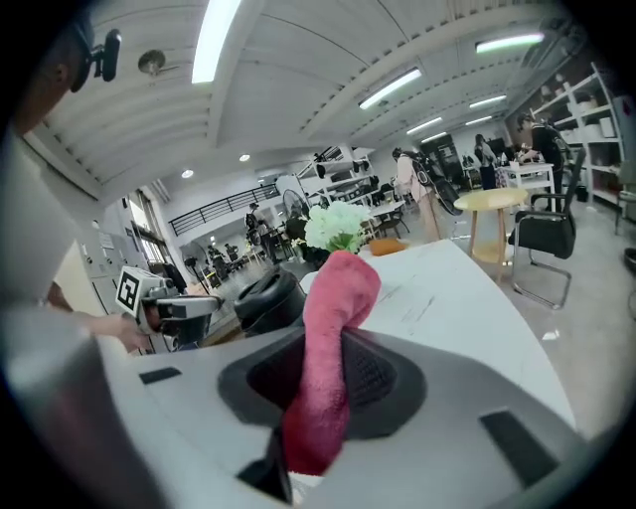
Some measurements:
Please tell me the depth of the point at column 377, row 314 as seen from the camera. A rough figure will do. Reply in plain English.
The scene depth at the point at column 377, row 314 is 0.4 metres.
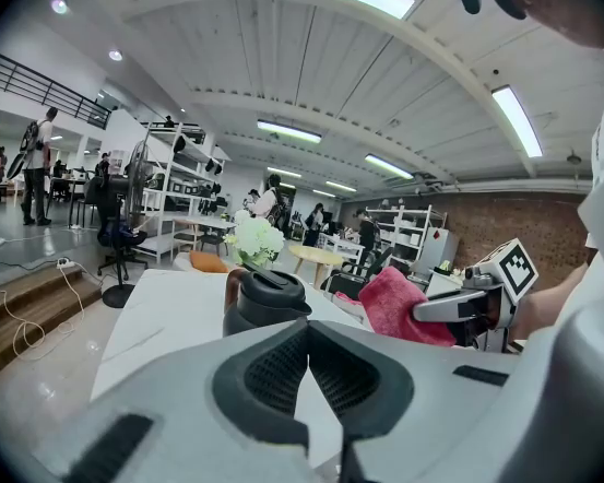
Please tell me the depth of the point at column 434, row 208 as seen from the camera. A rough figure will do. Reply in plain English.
The scene depth at the point at column 434, row 208 is 3.6 metres.
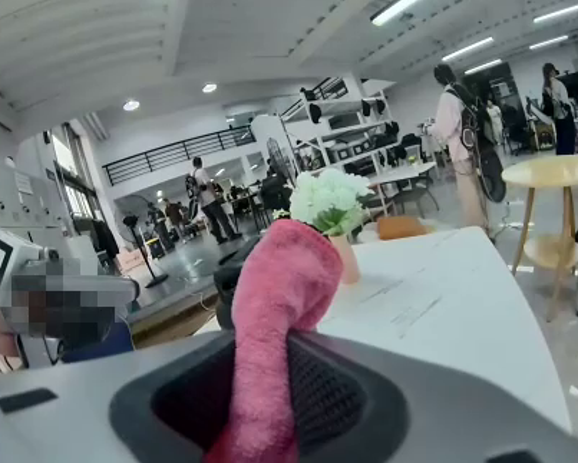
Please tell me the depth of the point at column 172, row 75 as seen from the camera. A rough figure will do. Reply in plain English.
The scene depth at the point at column 172, row 75 is 2.0 metres.
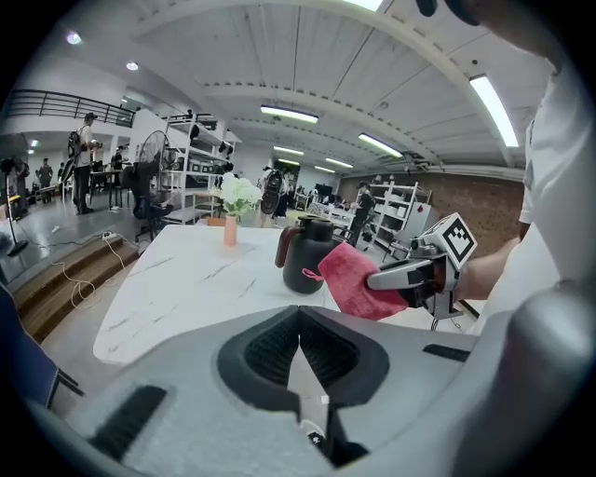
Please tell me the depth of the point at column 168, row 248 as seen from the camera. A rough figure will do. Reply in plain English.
The scene depth at the point at column 168, row 248 is 0.4 metres.
